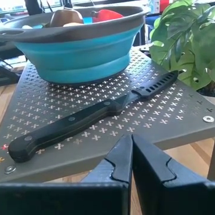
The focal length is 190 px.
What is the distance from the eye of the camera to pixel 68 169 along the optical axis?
150mm

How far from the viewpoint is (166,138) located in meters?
0.160

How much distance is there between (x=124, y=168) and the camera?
2.60 inches

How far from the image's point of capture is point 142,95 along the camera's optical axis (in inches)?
8.20

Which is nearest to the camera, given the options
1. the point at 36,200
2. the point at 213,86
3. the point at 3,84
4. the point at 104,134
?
the point at 36,200

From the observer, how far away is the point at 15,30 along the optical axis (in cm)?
19.6

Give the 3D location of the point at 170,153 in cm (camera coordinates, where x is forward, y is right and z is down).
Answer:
(32.4, 10.7, 7.8)

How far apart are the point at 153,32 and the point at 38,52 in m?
0.198

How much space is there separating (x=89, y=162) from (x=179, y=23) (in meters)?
0.235

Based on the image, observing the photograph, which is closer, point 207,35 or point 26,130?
point 26,130

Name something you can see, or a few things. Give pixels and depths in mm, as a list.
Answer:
- black-handled knife (82, 122): 176 mm

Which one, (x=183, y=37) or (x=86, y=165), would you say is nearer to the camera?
(x=86, y=165)

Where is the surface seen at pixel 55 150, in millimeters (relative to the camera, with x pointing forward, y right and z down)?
(163, -43, 36)

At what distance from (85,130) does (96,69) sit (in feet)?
0.302

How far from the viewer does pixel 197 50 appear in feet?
0.775

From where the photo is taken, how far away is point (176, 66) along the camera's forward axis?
0.276m

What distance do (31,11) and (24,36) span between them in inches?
17.32

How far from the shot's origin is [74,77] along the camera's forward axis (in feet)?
0.803
